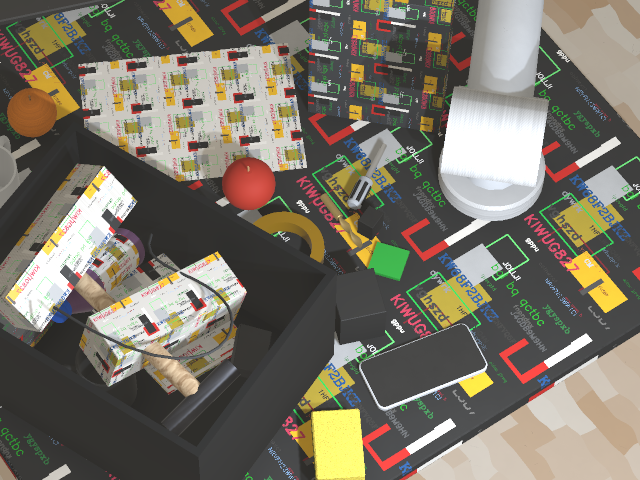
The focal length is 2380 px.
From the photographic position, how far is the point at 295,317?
2.90 metres

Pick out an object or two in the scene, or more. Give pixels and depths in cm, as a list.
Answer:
- box [162, 317]: 293.0 cm

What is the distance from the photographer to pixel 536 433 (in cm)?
378.0

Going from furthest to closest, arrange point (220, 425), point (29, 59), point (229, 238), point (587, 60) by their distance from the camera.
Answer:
point (587, 60) > point (29, 59) > point (229, 238) > point (220, 425)

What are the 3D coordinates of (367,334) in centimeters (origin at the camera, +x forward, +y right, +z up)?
(311.9, 6.2, -12.4)

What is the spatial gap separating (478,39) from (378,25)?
0.459 ft

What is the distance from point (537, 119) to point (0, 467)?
48.32 inches

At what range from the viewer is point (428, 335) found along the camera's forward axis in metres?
3.13

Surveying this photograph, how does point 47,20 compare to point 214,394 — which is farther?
point 47,20

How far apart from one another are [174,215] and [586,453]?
1.01m

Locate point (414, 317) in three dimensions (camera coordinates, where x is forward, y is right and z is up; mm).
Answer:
(3149, 125, -103)

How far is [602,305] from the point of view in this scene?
316.2 cm

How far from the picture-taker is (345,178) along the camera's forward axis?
3257 millimetres

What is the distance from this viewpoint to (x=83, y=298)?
2.99 meters

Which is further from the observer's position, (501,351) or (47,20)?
(47,20)

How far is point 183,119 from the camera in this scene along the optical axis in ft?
10.83

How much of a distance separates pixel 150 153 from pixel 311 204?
0.24m

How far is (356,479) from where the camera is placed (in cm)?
300.2
